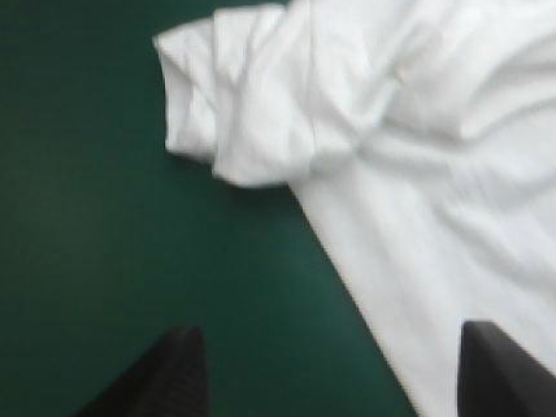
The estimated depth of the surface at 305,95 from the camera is 0.32 metres.
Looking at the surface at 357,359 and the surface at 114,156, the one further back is the surface at 114,156.
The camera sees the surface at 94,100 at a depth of 0.35 metres.
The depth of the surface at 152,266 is 0.32 metres.
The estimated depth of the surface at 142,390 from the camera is 0.09 metres.
